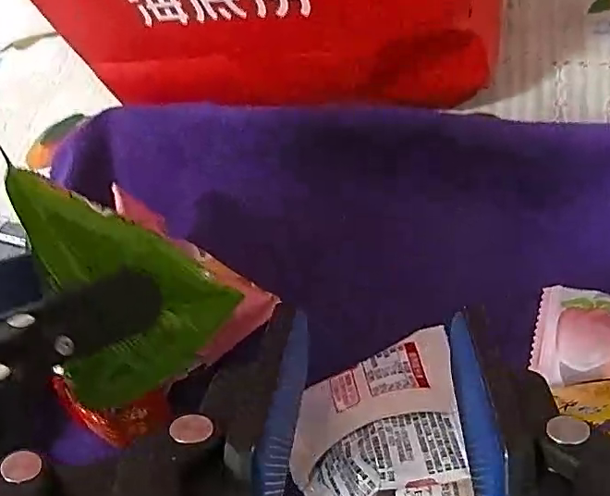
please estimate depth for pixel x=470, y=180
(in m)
0.226 m

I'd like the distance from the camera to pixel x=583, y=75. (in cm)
25.2 cm

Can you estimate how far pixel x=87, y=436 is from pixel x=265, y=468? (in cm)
20.6 cm

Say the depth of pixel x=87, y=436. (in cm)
25.3 cm

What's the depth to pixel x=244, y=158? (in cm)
26.8 cm

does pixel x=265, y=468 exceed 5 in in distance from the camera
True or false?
false

